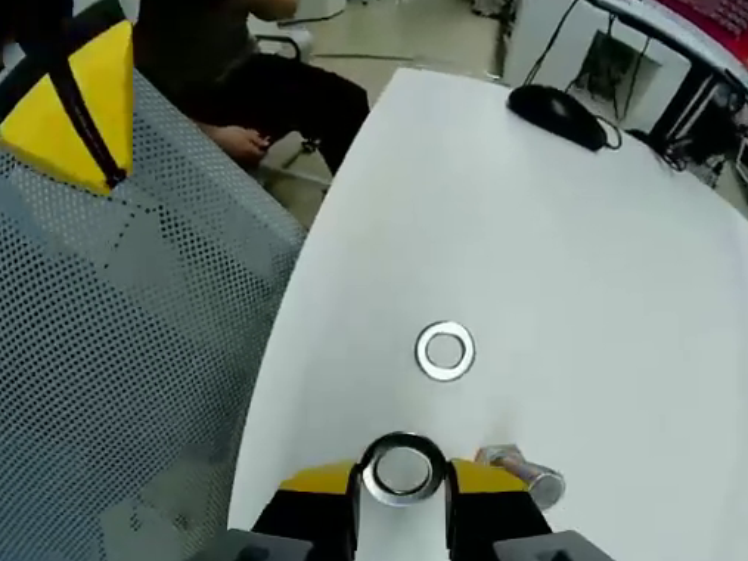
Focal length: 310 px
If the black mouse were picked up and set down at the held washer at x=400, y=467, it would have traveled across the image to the left.
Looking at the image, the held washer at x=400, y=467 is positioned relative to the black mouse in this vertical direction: down.
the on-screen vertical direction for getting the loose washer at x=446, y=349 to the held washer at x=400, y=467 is down
